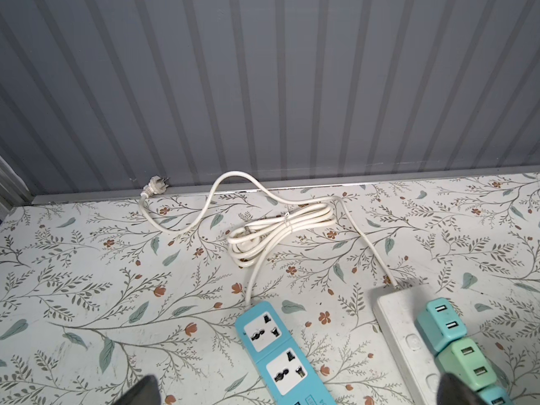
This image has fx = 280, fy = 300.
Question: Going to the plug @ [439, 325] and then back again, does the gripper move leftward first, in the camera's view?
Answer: No

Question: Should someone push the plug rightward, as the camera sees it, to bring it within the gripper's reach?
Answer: No

